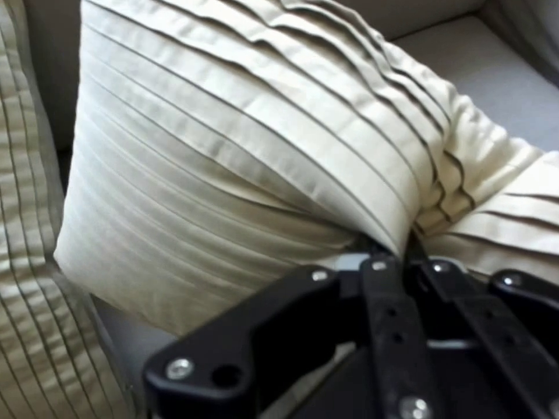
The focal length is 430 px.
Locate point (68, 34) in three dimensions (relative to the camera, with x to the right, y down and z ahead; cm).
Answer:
(-22.3, -18.6, 46.5)

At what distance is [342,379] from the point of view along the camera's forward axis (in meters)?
0.085

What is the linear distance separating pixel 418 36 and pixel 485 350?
0.670 metres

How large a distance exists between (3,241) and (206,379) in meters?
0.361

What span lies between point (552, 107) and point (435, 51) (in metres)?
0.184

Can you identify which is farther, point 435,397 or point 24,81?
point 24,81

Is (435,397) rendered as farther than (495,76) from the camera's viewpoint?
No

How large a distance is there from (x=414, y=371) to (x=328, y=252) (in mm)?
82

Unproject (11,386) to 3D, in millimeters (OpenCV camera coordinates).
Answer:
(-214, 142, 355)

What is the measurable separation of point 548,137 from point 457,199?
0.492 m

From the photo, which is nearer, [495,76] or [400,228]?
[400,228]

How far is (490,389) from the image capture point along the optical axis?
0.082 metres

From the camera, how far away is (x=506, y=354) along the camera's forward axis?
0.269 feet

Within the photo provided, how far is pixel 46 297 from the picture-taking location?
1.251 ft

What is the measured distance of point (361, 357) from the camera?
91 mm

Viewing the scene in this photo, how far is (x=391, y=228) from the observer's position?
5.62 inches

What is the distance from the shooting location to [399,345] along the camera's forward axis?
0.085m

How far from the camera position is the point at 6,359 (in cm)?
35.4

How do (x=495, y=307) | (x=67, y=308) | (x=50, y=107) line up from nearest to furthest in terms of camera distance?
(x=495, y=307) < (x=67, y=308) < (x=50, y=107)

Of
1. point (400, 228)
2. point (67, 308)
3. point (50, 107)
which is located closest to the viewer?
point (400, 228)

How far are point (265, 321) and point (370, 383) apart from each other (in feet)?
0.094

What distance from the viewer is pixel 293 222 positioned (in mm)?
156

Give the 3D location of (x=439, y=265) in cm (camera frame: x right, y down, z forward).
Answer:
(4.8, 1.7, 12.6)
